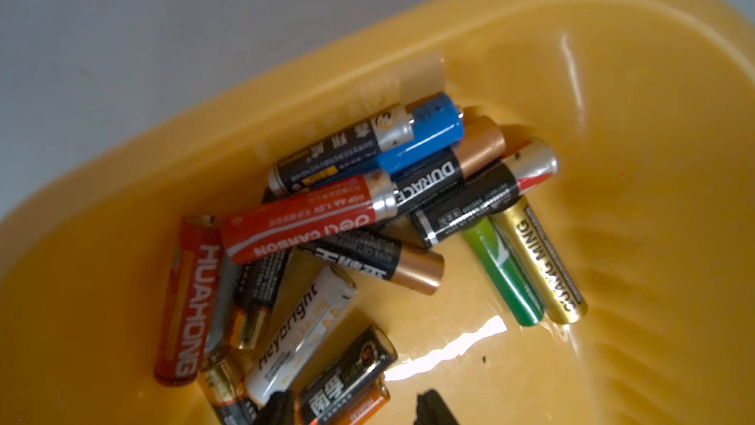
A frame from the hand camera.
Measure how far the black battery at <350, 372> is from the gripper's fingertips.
About 0.6 inches from the black battery at <350, 372>.

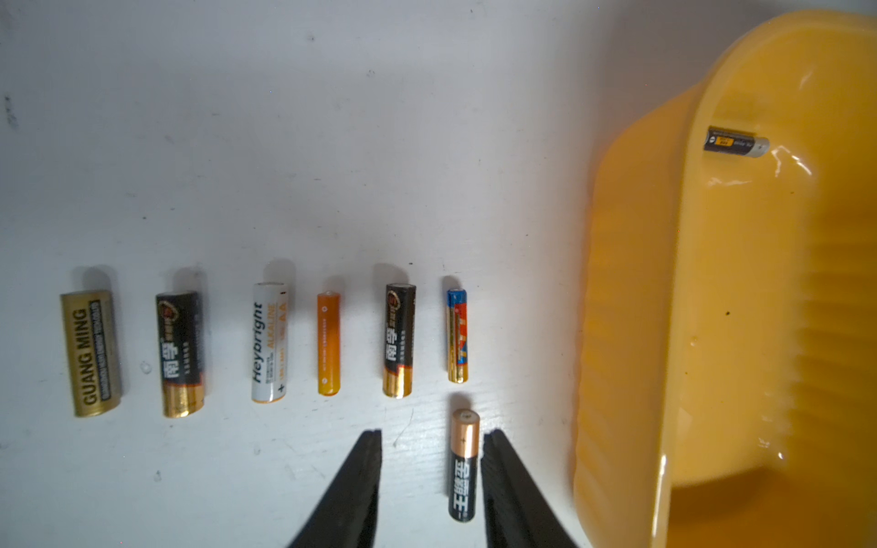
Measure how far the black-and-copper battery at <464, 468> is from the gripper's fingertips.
About 2.7 inches from the black-and-copper battery at <464, 468>.

